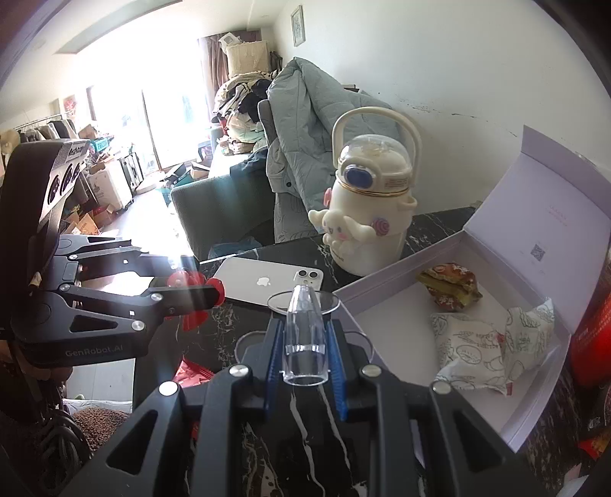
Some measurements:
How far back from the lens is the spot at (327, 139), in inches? The z-distance from the camera to the spot at (327, 139) is 28.7in.
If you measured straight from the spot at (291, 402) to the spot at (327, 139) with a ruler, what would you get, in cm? From the spot at (291, 402) to the spot at (327, 139) it is 78.2cm.
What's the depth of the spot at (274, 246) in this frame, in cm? Along the camera's viewing axis, the spot at (274, 246) is 36.0cm out.
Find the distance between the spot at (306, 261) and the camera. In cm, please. The distance from the camera to the spot at (306, 261) is 33.2cm.
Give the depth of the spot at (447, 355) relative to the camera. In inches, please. In camera coordinates, the spot at (447, 355) has a depth of 6.9in.
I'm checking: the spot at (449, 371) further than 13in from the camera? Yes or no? no
